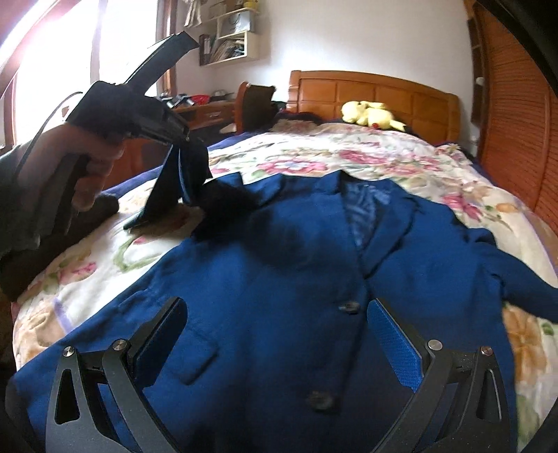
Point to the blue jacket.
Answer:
(279, 279)

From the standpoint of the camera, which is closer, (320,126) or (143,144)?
(143,144)

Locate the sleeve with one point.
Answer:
[181,181]

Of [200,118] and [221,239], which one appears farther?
[200,118]

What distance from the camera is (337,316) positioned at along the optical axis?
193 mm

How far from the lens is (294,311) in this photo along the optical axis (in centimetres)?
20.2

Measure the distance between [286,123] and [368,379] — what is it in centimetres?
153.1

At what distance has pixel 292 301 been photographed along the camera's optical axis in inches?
8.37

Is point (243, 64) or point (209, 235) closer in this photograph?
point (209, 235)

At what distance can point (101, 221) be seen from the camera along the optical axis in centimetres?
41.4

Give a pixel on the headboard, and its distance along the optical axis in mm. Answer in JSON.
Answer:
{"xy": [377, 94], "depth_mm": 1259}

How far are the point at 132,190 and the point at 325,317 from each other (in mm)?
628

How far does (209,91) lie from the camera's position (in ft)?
5.555

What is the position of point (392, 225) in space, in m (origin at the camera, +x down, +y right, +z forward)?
(-0.024, 0.186, 0.318)

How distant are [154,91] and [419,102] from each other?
202.0 centimetres

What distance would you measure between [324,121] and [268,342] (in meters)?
1.587

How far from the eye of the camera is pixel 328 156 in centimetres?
81.1

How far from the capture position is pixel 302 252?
27.6 centimetres

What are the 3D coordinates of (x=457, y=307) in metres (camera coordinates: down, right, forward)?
(0.073, 0.200, 0.175)

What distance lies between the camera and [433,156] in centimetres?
91.8
